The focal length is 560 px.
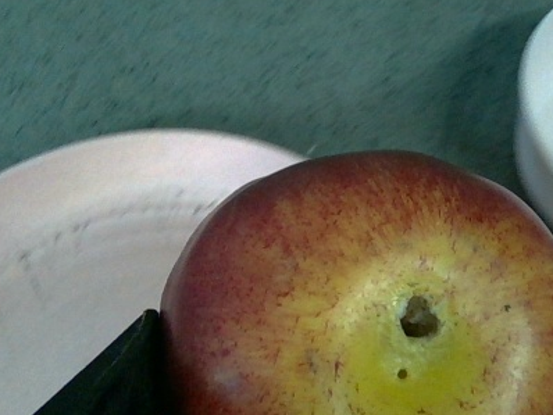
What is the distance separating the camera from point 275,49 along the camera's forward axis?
261 mm

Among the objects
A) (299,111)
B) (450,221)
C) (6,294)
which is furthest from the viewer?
(299,111)

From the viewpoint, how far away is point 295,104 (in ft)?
0.808

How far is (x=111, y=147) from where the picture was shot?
0.694 feet

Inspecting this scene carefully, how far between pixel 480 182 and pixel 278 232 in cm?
3.3

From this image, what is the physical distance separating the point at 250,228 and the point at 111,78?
0.202 meters

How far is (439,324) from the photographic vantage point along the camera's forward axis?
7.6cm

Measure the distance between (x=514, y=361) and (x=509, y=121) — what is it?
183 millimetres

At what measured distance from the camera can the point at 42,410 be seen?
0.245 feet

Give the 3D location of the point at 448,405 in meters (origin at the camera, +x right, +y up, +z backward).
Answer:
(0.023, -0.027, -0.073)

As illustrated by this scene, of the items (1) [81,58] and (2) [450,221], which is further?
(1) [81,58]

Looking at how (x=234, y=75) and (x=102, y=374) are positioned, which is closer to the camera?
(x=102, y=374)

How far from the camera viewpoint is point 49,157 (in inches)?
8.27

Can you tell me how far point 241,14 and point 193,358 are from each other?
8.82 inches

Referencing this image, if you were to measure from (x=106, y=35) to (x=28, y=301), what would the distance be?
0.440 feet

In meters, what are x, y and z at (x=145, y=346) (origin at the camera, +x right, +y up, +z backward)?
(-0.020, -0.022, -0.087)

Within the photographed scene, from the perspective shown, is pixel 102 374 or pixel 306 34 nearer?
pixel 102 374

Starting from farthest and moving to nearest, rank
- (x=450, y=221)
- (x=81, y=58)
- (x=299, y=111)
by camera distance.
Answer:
(x=81, y=58), (x=299, y=111), (x=450, y=221)

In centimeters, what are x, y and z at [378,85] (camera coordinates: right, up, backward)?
(4.6, 5.5, -24.8)

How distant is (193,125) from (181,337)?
173mm

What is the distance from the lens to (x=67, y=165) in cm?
21.3

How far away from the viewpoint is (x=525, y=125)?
0.628 ft

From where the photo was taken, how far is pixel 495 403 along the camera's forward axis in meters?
0.073
